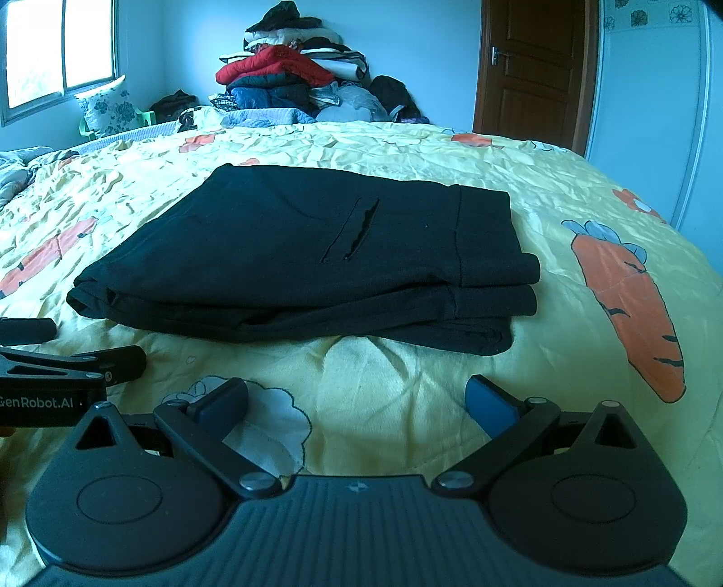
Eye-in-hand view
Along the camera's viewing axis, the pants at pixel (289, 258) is 7.4 inches out.
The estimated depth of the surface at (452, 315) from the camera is 5.9 inches.
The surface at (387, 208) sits 8.9 inches from the camera.
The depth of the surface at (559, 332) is 6.3 inches.
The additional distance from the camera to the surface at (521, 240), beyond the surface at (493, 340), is 3.5 inches.
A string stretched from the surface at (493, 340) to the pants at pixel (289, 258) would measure 4.6 inches.
